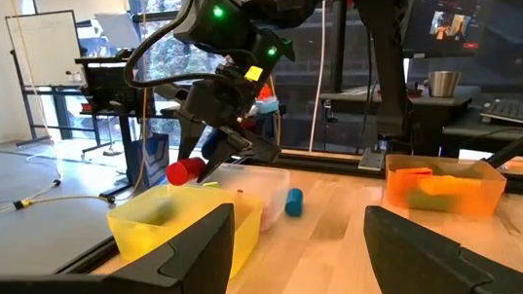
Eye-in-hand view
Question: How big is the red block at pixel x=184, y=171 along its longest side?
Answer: It's 54 mm long.

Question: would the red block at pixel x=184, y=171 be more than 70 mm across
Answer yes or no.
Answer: No

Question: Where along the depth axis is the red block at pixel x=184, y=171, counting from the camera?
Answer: Approximately 394 mm.

